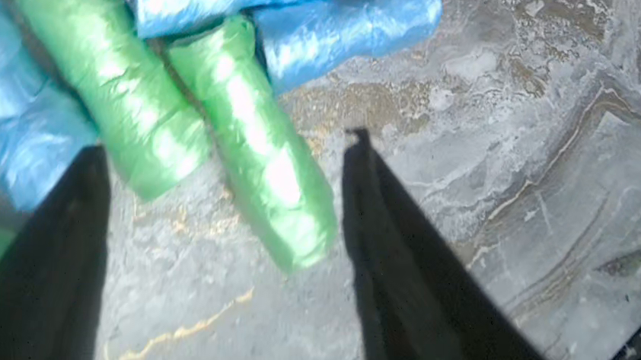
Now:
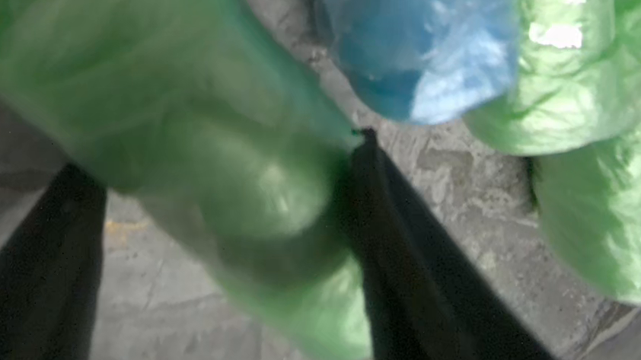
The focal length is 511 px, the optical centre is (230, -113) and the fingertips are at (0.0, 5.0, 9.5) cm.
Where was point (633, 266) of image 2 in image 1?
[290, 244]
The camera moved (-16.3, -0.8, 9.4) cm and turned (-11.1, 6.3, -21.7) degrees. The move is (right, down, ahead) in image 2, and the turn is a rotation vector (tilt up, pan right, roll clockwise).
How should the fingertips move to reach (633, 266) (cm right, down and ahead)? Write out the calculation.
In image 1: (290, 244)
Lens distortion: small
Without the rotation = (290, 244) rotated by (11.1, -6.3, 21.7) degrees = (126, 104)
Disparity in x = 126 - 633 = -507 px
Pixels from centre = 126 - 230 = -104 px
Depth = (focal length · move right - pixels from centre · move ahead) / disparity = (511 · (-16.3) - (-104) · 9.4) / (-507) = (-8329.3 - (-977.6)) / (-507) = -7351.7 / (-507) = 14.5 cm
Right of the camera ≈ 11.5 cm
Down from the camera ≈ 10.1 cm
Offset = (right, down, depth) - fingertips = (11.5, 10.1, 14.5) - (0.0, 5.0, 9.5) = (11.5, 5.1, 5.0) cm
Between the fingers? no
